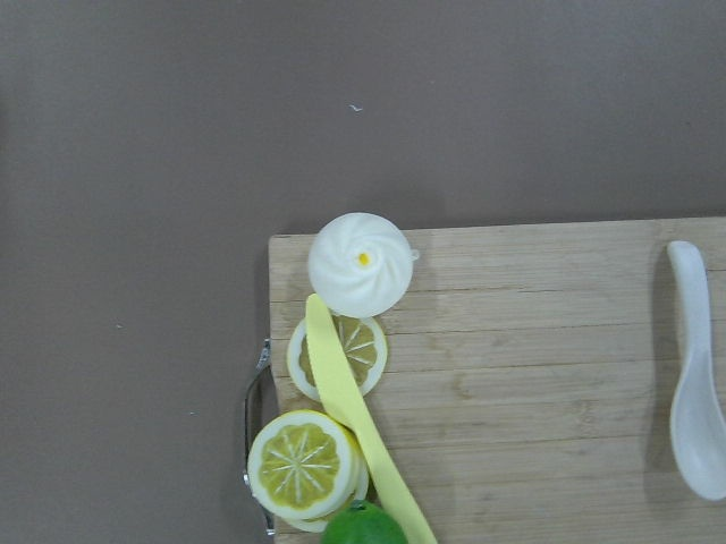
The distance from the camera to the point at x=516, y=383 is 0.321 metres.
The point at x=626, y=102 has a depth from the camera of 0.350 metres.
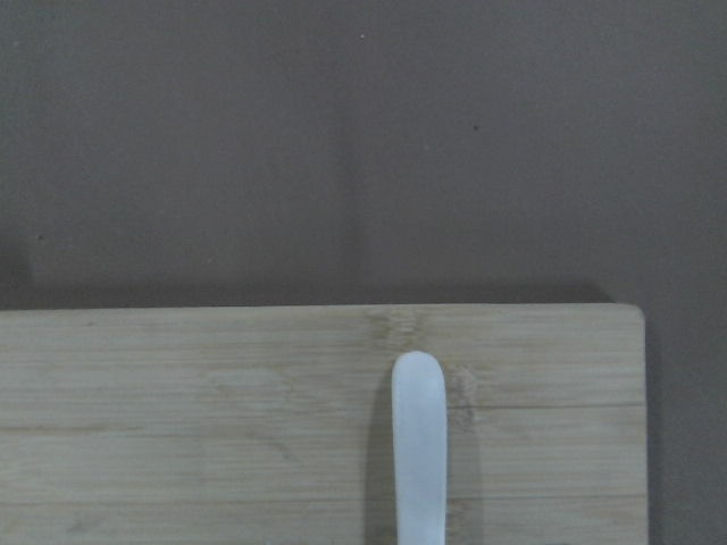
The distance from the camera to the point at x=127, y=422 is 0.179 metres.
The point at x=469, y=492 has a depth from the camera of 0.180 metres.
